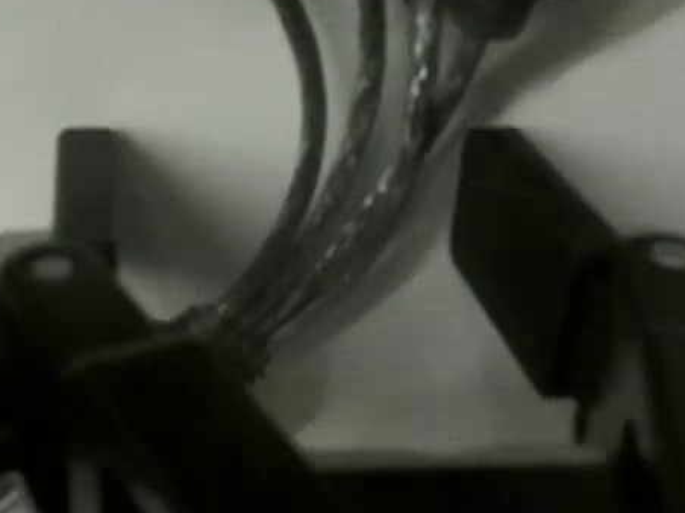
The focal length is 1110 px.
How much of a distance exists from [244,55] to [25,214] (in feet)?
0.14

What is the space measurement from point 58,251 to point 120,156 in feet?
0.16

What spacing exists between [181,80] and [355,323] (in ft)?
0.17

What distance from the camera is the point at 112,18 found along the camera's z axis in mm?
154

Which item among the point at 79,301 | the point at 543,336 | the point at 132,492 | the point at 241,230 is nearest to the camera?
the point at 132,492

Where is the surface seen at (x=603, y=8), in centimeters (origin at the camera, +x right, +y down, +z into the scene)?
(3.7, -3.6, 16.8)

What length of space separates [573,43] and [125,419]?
0.10 meters

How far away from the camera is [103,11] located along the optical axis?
153 millimetres

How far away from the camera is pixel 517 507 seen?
9.7 cm

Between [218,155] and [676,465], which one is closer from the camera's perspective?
[676,465]

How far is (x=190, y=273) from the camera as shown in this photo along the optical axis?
18.0cm

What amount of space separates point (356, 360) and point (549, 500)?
0.10 metres

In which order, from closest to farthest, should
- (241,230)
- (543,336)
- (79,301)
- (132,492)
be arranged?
1. (132,492)
2. (79,301)
3. (543,336)
4. (241,230)

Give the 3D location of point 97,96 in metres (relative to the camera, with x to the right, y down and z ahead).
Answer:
(-0.036, -0.024, 0.160)

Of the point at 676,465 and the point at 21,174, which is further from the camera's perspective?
the point at 21,174

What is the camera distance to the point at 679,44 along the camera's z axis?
0.569 ft

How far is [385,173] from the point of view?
0.17 metres

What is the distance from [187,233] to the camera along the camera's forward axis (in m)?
0.18

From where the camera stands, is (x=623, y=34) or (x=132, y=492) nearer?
(x=132, y=492)

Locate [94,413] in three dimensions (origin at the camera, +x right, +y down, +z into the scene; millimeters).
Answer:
(-21, 13, 93)

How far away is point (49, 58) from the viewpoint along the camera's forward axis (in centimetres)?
15.5

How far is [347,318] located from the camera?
18.9cm

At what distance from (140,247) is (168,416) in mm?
87
